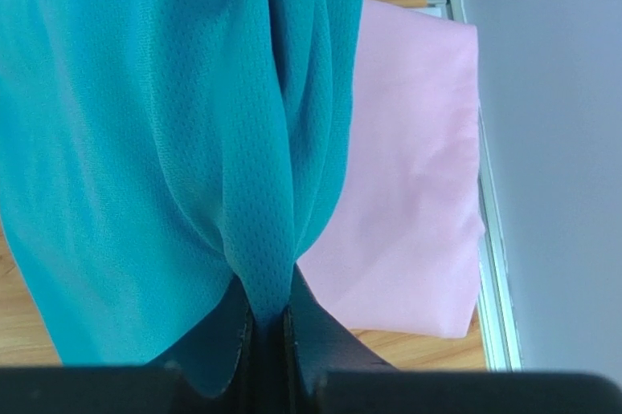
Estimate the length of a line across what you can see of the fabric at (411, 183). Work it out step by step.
Real size ~ 20.2 cm
Opposite edges: (375, 328), (453, 21)
Size in pixels = sqrt((453 - 375)**2 + (328 - 21)**2) = 317 px
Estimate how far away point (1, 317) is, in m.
0.297
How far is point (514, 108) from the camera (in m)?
0.408
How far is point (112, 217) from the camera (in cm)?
15.0
